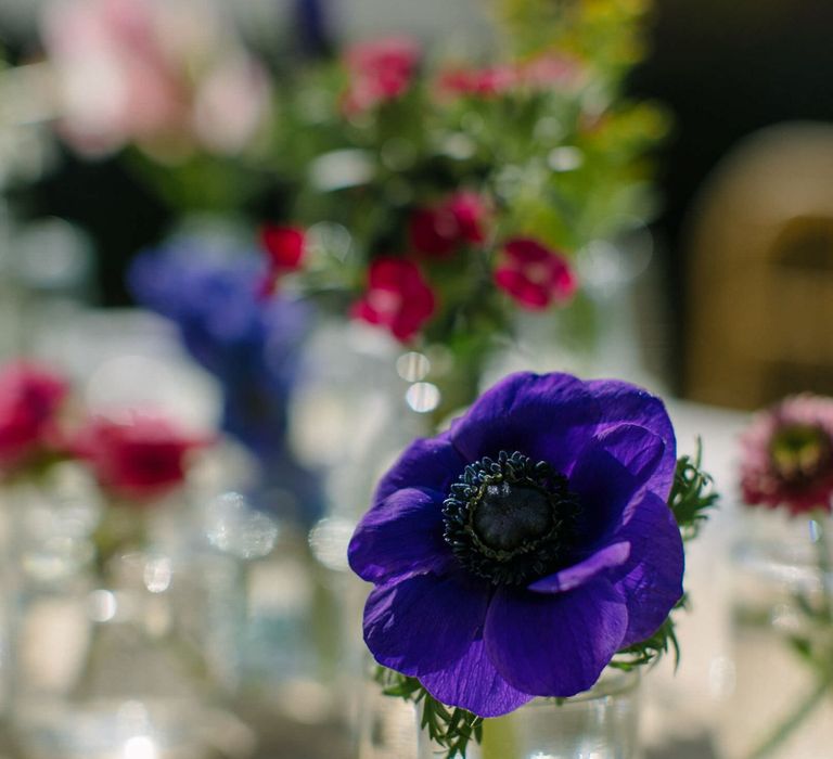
Compute the depth of the surface at (453, 545) in camera coordinates.
Options: 17.2 cm | 7.8 cm | 3.6 cm | 37.8 cm
Answer: 37.8 cm
Depth-wise, the red flower near (137, 455) or the dark flower center near (510, 518): which comes first?
Options: the red flower | the dark flower center
Answer: the dark flower center
Pick the nearer of the surface at (523, 102) and the surface at (568, 356).
Options: the surface at (523, 102) | the surface at (568, 356)
Answer: the surface at (523, 102)
I'm wondering how far the red flower near (137, 455) is from the dark flower center near (510, 518).
Options: 40.0 cm | 11.9 cm | 73.3 cm | 21.8 cm
Answer: 21.8 cm
What's the depth to the surface at (482, 272)?
Options: 86.0 cm | 31.9 cm | 52.4 cm | 19.4 cm
Answer: 52.4 cm
Give the 3D distance separating the surface at (523, 102) and the surface at (453, 545).
Options: 18.5 cm | 32.8 cm
Answer: 18.5 cm
How far is the surface at (482, 272) from the surface at (568, 356)?
Options: 13.4 cm | 6.6 cm
Answer: 13.4 cm
